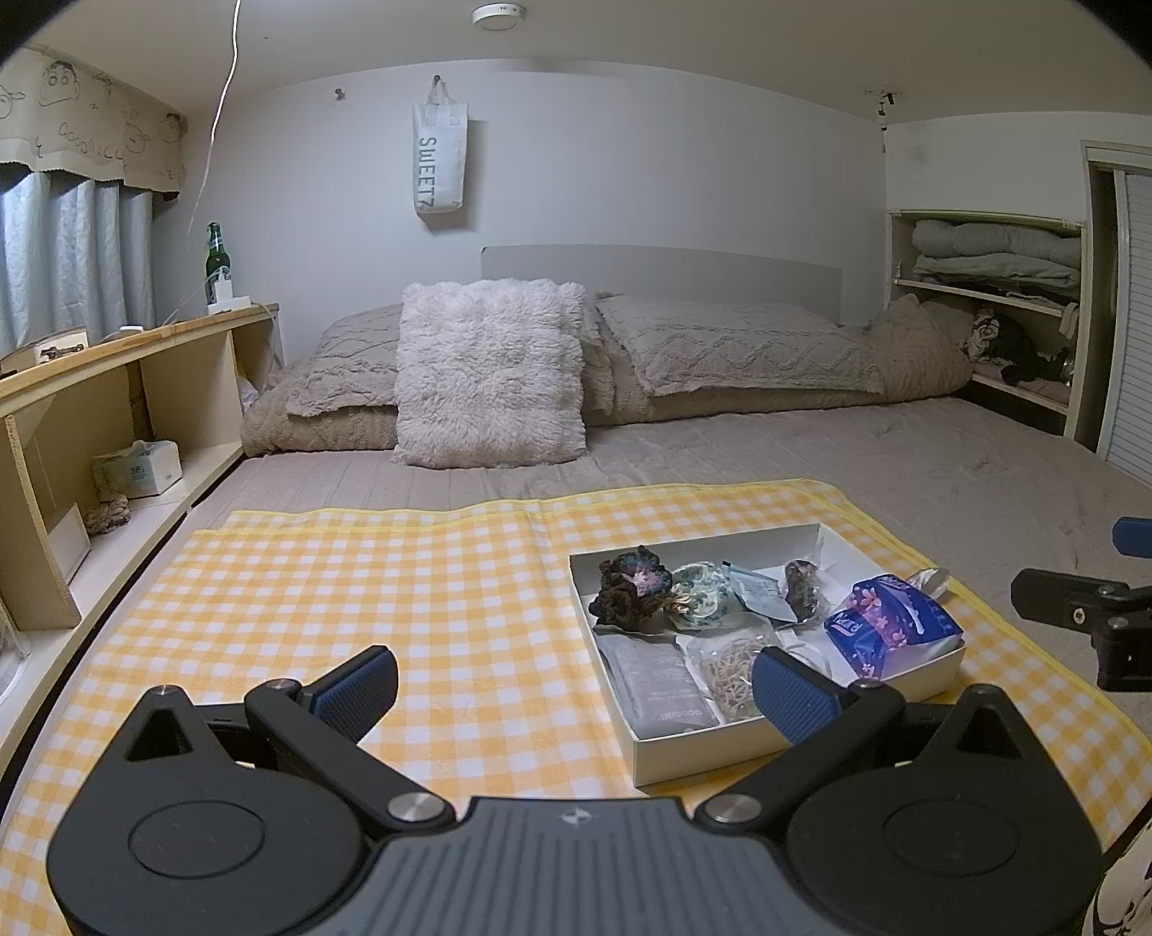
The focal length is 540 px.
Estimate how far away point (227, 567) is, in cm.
59.2
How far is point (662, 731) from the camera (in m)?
0.367
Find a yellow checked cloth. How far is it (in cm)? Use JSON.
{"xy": [497, 710], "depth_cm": 42.7}
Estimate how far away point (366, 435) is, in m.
1.030
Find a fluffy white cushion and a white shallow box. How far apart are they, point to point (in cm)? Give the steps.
Fluffy white cushion: at (489, 358), depth ≈ 93.2 cm
White shallow box: at (693, 752), depth ≈ 34.2 cm
Gap in the image plane ≈ 51.7 cm
Depth gap = 93.2 - 34.2 = 59.0 cm
Distance = √(gap in the image plane² + depth gap²) = √(51.7² + 59.0²) = 78.4 cm
